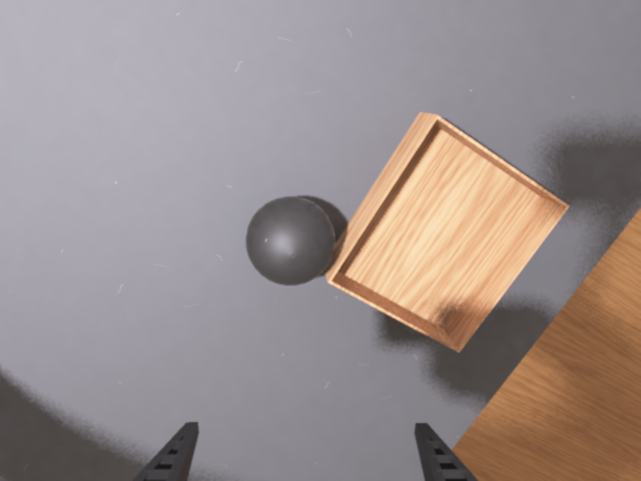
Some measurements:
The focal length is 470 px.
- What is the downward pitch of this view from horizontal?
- 71°
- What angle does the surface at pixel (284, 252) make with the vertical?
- 80°
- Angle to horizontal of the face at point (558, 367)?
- 0°
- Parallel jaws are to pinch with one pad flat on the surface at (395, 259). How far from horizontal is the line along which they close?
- 90°
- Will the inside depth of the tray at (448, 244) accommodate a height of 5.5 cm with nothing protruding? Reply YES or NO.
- NO
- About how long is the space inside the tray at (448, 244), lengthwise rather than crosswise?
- 14.2 cm
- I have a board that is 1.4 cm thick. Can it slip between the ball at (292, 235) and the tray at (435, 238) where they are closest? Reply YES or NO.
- NO
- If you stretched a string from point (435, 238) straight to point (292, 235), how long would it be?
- 14.0 cm
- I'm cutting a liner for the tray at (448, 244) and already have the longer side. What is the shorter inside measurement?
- 12.7 cm
